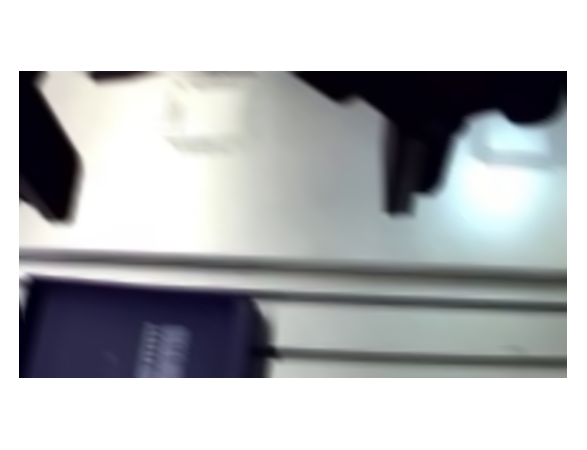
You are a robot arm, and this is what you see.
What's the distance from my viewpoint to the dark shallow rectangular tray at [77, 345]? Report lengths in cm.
52.8 cm.
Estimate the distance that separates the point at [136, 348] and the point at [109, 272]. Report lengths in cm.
I'd say 8.3 cm.
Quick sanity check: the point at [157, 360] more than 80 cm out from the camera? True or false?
false
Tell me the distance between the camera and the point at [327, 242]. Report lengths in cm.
The point at [327, 242] sits about 54.9 cm away.
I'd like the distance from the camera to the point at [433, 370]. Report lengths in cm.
That's 49.9 cm.
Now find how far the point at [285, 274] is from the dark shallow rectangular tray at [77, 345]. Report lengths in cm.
Looks like 19.3 cm.
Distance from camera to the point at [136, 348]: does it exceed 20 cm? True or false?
true
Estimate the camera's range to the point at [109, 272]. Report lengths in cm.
About 56.6 cm from the camera.
